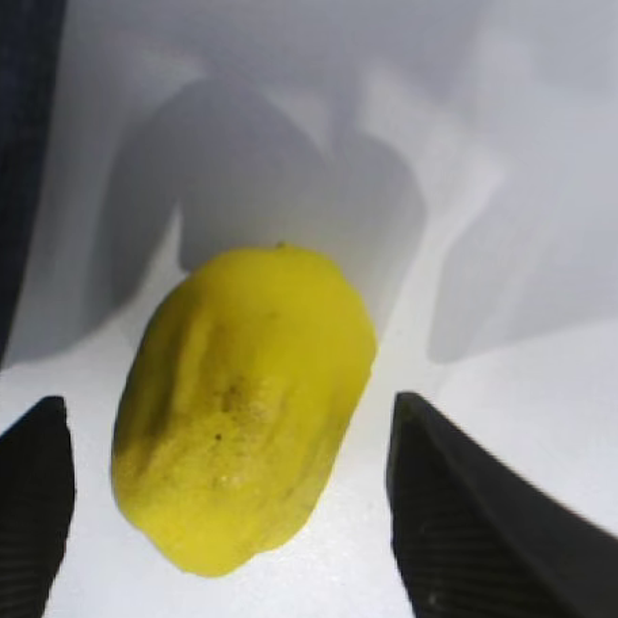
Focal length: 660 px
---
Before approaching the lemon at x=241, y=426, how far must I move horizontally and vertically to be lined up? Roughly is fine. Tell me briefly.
About 3 mm to the right and 6 mm up.
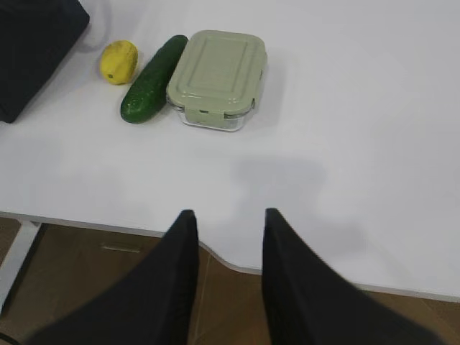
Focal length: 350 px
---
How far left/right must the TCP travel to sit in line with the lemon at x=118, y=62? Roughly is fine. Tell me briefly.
It comes to 136 mm to the left.
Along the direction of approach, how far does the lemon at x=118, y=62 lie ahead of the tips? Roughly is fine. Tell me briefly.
381 mm in the pointing direction.
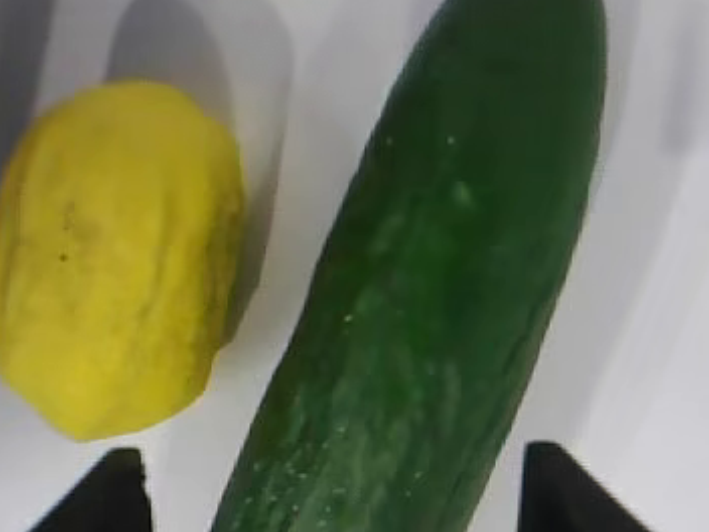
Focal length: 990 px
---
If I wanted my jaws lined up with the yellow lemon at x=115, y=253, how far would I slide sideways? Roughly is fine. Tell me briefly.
Roughly 41 mm to the left for the yellow lemon at x=115, y=253.
